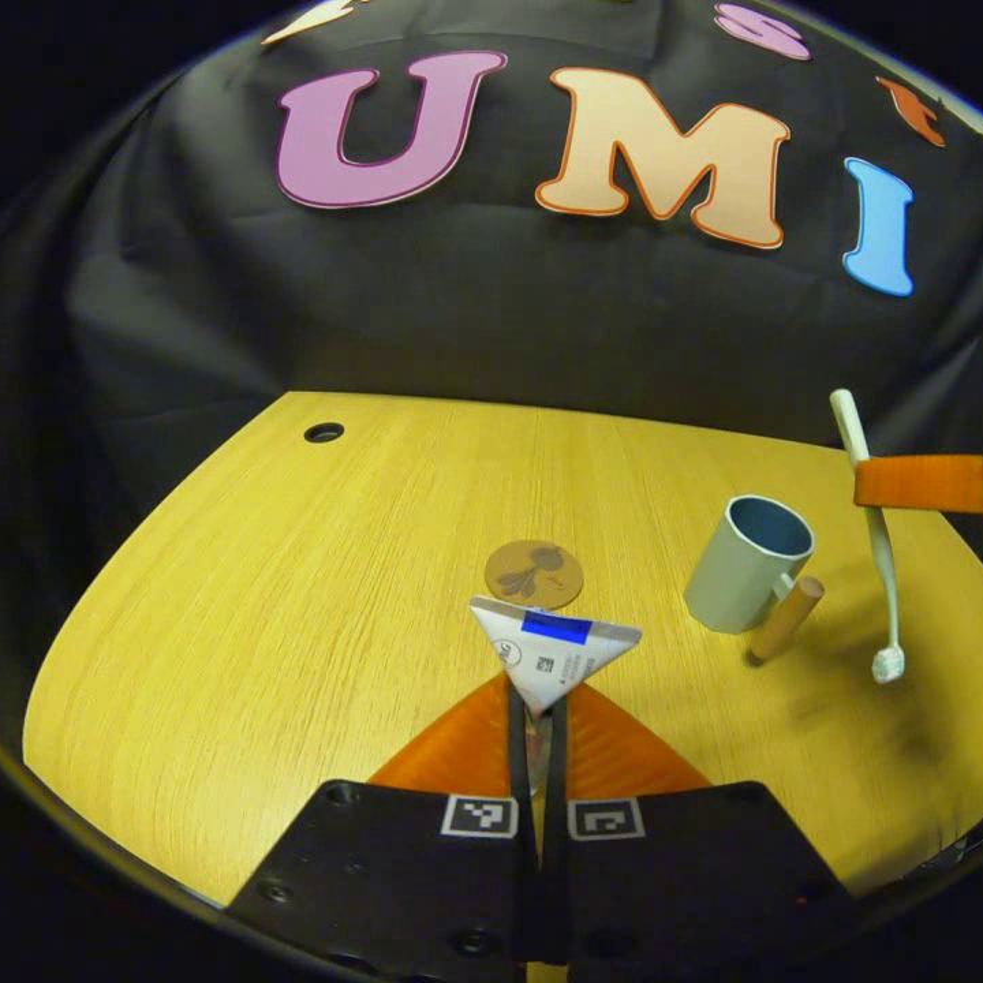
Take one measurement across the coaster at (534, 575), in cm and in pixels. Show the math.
Actual span ≈ 8.2 cm
Opposite edges: (486, 567), (583, 579)
Span in pixels = √((583 - 486)² + (579 - 567)²) = 98 px
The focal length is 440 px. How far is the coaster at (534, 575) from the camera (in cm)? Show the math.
Depth = focal length · actual span / span in pixels = 440 · 8.2 / 98 = 36.8 cm
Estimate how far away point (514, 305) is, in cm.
52.2
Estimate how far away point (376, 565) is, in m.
0.343
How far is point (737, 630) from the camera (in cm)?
31.4
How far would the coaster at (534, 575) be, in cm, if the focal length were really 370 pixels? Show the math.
Depth = focal length · actual span / span in pixels = 370 · 8.2 / 98 = 31.0 cm
